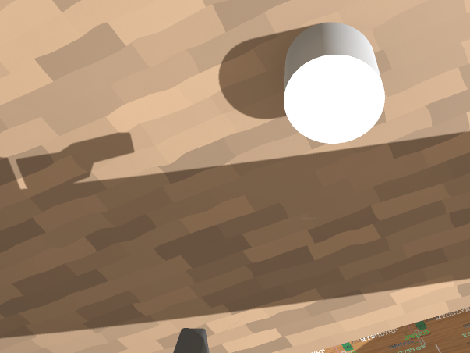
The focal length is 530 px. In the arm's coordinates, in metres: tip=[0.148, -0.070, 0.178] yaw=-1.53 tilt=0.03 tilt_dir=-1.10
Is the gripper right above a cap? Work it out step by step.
Cap: at (332, 83)
Where the gripper would land: (329, 114)
Gap right in the picture ~ 0.000 m
Gap up in the picture ~ 0.012 m
Picture right, in the arm's axes = (cos(yaw), sin(yaw)) = (cos(-1.53), sin(-1.53)) = (0.041, -0.999)
Picture up, in the arm's axes = (-sin(yaw), cos(yaw)) = (0.999, 0.041)
Move = gap right * picture right + gap up * picture up = 0.000 * (0.041, -0.999) + 0.012 * (0.999, 0.041) = (0.012, 0.000) m
Target = tip + move = (0.148, -0.070) + (0.012, 0.000) = (0.160, -0.070) m
Length of the move = sqrt(0.012**2 + 0.000**2) = 0.012 m
Lined up (within 0.02 m)? 0.012 < 0.02, so yes
